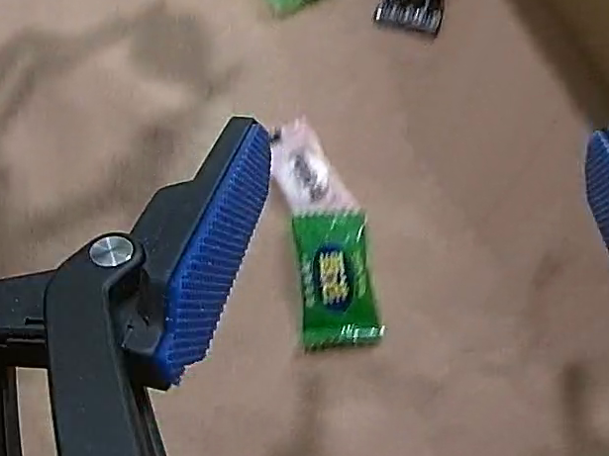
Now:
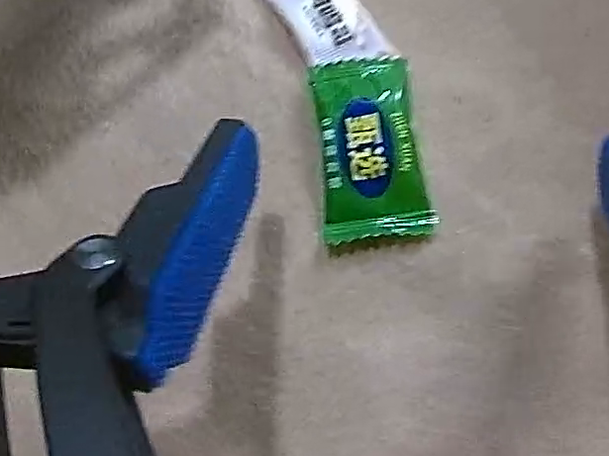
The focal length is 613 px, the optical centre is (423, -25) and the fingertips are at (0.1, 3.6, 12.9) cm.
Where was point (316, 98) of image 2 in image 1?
[297, 239]
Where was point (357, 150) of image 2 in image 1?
[327, 279]
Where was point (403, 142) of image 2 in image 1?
[361, 274]
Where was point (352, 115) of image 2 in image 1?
[323, 253]
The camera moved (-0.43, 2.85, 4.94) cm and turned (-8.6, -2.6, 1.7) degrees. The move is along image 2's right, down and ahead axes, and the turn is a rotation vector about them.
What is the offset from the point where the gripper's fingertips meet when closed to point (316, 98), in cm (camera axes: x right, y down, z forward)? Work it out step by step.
In image 1: (297, 239)
Lens distortion: too large to triangulate
Depth ≈ 14.4 cm
Right of the camera = (x - centre x) × depth / focal length = (316 - 423) × 14.4 / 613 = -2.5 cm
Down from the camera = (y - centre y) × depth / focal length = (98 - (-25)) × 14.4 / 613 = 2.9 cm
From the fingertips = (right, down, depth) - fingertips = (-2.5, 2.9, 14.4) - (0.1, 3.6, 12.9) = (-2.6, -0.7, 1.5) cm
Would closing now pinch that exact spot? no
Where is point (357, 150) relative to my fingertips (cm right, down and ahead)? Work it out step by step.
In image 1: (327, 279)
Lens distortion: too large to triangulate
Depth ≈ 13.6 cm
Right of the camera = (x - centre x) × depth / focal length = (357 - 423) × 13.6 / 613 = -1.5 cm
Down from the camera = (y - centre y) × depth / focal length = (150 - (-25)) × 13.6 / 613 = 3.9 cm
From the fingertips = (right, down, depth) - fingertips = (-1.5, 3.9, 13.6) - (0.1, 3.6, 12.9) = (-1.6, 0.3, 0.7) cm
Would closing now pinch that exact spot? maybe
